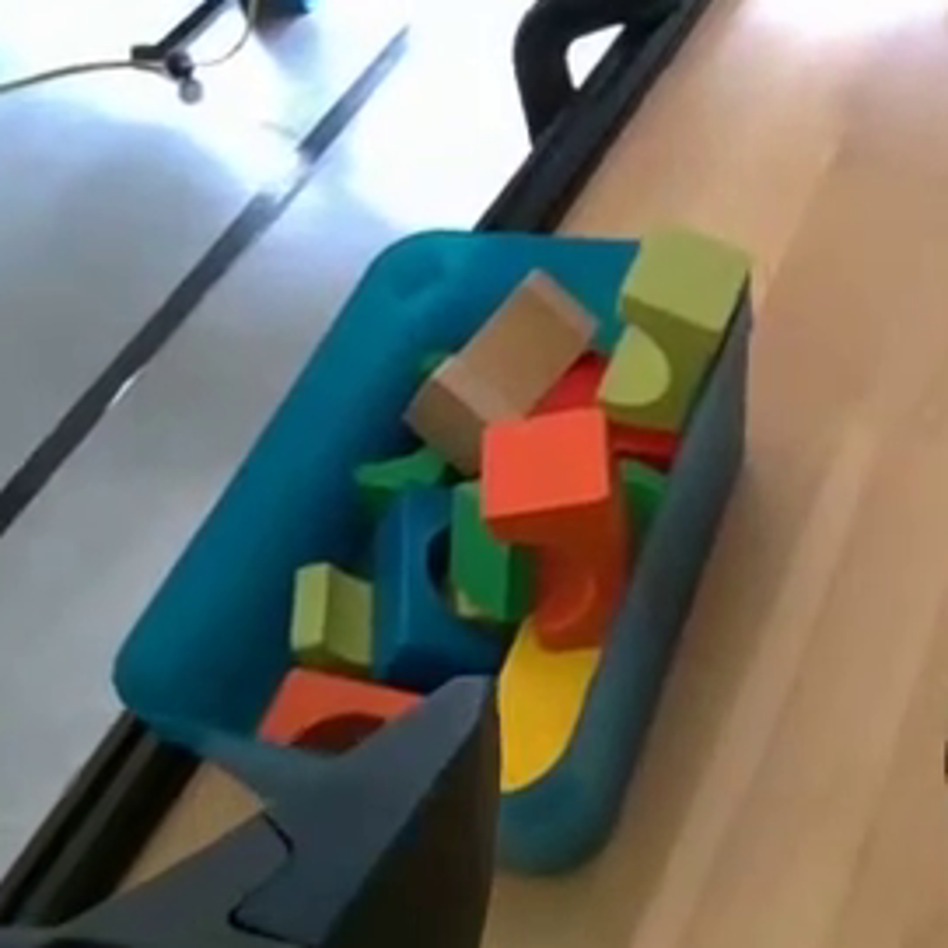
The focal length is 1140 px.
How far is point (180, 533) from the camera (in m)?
1.659
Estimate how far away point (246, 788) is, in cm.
33.3
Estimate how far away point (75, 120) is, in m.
2.516
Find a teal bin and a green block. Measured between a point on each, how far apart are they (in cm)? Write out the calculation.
Teal bin: at (201, 673), depth ≈ 30.6 cm
Green block: at (330, 603), depth ≈ 33.2 cm
Gap across the image ≈ 3.4 cm
Depth gap = 33.2 - 30.6 = 2.6 cm
Distance = √(gap across the image² + depth gap²) = √(3.4² + 2.6²) = 4.3 cm
